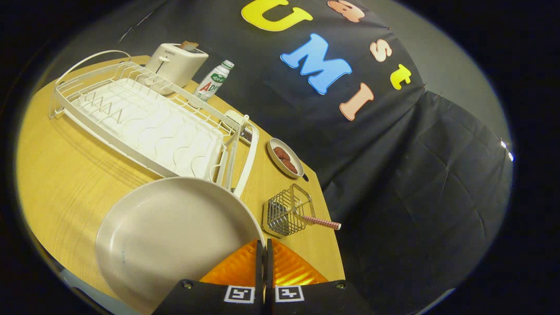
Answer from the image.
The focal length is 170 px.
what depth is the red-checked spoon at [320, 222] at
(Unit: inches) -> Maybe 11.7 inches.
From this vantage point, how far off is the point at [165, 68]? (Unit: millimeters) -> I'd estimate 296 millimeters.
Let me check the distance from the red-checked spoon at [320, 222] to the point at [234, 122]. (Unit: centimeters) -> 31.8 centimeters
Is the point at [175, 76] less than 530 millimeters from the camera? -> Yes
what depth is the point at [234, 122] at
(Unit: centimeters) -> It's 39.3 centimeters away.
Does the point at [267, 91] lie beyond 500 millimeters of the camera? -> Yes
